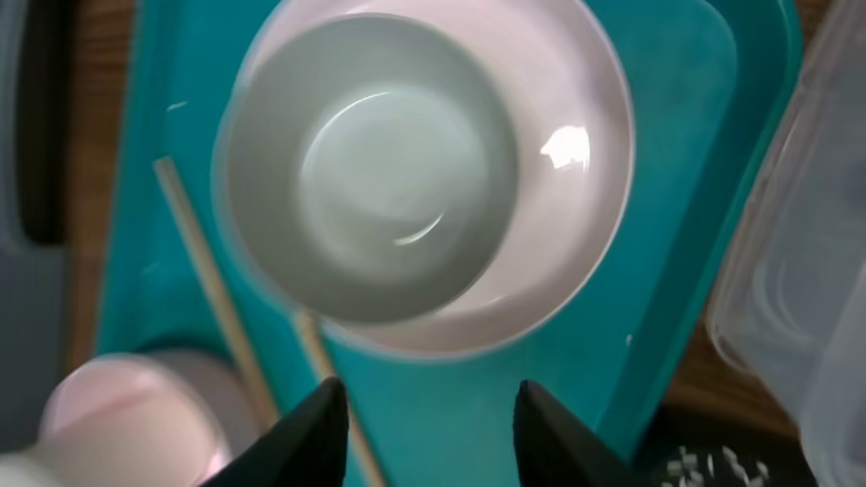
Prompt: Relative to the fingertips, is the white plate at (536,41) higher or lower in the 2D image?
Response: The white plate at (536,41) is higher in the 2D image.

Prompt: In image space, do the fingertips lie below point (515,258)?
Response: Yes.

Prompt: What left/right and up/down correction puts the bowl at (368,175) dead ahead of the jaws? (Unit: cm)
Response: 3.0 cm left and 1.2 cm up to line up with the bowl at (368,175).

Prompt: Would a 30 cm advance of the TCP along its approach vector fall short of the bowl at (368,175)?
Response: no

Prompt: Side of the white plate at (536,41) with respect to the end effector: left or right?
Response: Right, that's it.

